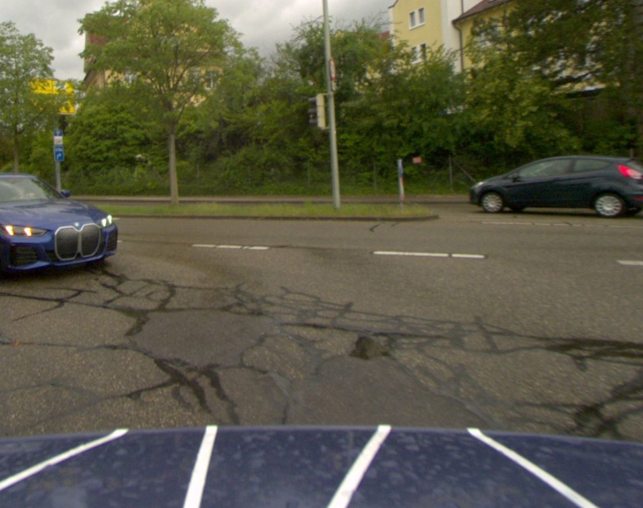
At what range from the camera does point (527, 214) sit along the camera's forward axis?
12549 mm

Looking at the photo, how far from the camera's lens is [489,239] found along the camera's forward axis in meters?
9.26

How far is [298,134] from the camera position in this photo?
24.3 metres

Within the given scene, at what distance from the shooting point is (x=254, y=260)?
7.63 metres

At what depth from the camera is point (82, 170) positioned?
29.8 metres

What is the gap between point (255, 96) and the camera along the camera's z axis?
22.9 meters

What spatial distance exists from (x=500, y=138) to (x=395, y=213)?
11.0 meters

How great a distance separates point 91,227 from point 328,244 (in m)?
3.99

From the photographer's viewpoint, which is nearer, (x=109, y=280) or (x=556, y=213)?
(x=109, y=280)

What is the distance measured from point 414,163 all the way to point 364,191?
2.41m

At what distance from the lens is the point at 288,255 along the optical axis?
805cm

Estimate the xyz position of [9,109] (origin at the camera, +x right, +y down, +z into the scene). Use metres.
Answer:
(-10.98, -4.91, 15.64)

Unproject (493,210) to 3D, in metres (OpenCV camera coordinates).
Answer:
(4.07, -1.16, 13.92)

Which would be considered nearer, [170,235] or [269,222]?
[170,235]

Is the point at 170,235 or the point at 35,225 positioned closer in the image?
the point at 35,225

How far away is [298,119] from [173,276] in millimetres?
18643

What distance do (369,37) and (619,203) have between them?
46.1 ft

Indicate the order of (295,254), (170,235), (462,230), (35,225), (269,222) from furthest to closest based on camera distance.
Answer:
(269,222) > (170,235) > (462,230) > (295,254) > (35,225)

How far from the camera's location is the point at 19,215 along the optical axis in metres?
6.60

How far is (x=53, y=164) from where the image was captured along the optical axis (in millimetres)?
31670

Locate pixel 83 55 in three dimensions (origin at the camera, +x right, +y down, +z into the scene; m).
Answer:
(-6.49, -5.34, 12.36)

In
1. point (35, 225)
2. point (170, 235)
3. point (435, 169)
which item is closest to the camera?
point (35, 225)

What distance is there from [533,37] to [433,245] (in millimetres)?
15266
